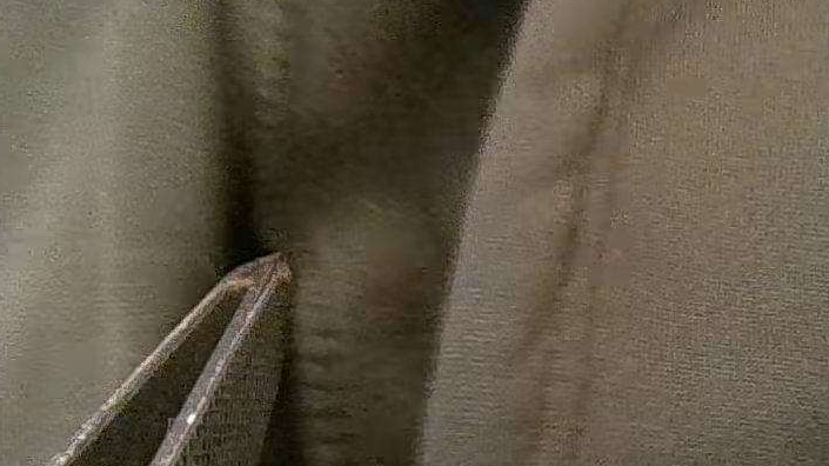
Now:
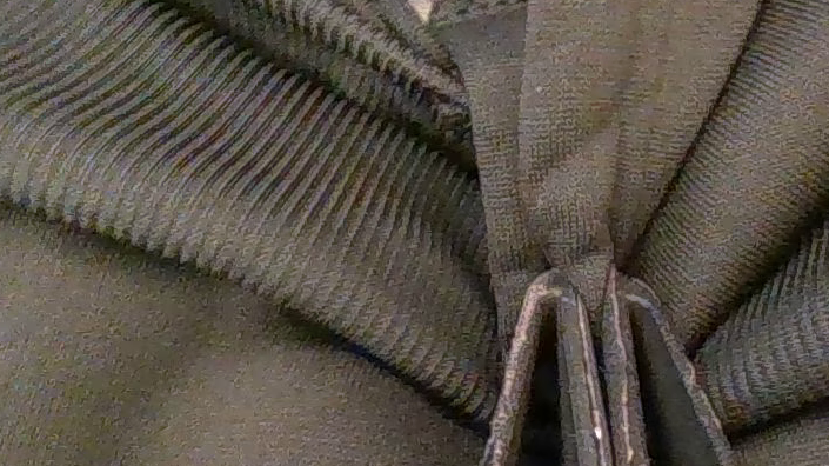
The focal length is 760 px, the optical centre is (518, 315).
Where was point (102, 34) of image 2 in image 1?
out of view
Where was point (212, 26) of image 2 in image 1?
out of view
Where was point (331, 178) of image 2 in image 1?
out of view
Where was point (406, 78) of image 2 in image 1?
out of view
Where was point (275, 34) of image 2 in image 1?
out of view
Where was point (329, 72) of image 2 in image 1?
out of view
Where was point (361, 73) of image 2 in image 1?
out of view
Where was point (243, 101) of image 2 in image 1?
out of view
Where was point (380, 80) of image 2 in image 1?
out of view
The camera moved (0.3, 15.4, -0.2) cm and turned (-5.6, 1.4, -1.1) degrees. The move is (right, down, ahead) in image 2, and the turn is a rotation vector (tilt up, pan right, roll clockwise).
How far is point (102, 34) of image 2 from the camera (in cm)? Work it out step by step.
In image 1: out of view, so can't triangulate
Depth: about 12.1 cm
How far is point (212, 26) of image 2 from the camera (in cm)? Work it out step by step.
In image 1: out of view, so can't triangulate
Depth: about 12.6 cm
